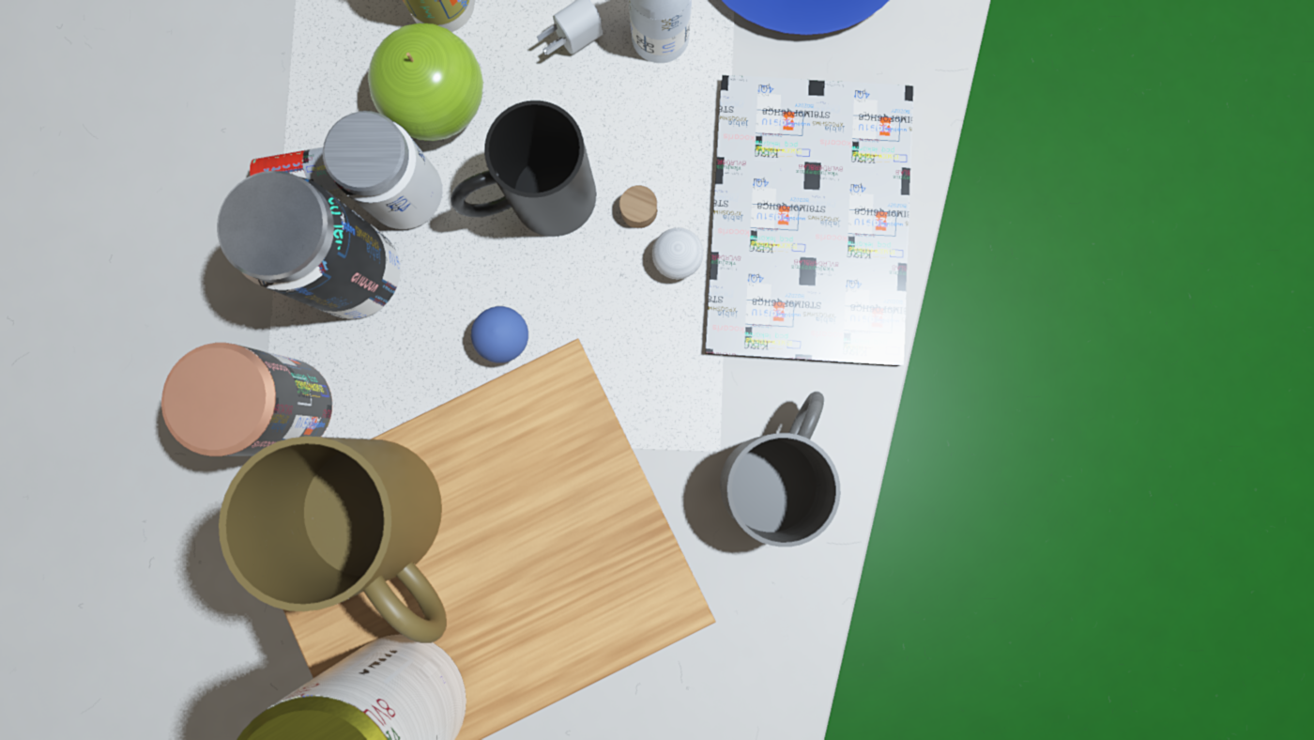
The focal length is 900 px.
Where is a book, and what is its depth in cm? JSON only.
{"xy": [811, 221], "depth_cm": 68.5}
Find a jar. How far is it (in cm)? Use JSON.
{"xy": [307, 245], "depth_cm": 54.5}
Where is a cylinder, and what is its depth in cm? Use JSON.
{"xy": [638, 207], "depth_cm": 67.7}
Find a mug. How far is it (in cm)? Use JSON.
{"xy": [534, 164], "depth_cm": 69.8}
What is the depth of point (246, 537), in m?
0.391
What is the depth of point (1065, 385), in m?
1.467
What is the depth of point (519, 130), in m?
0.630
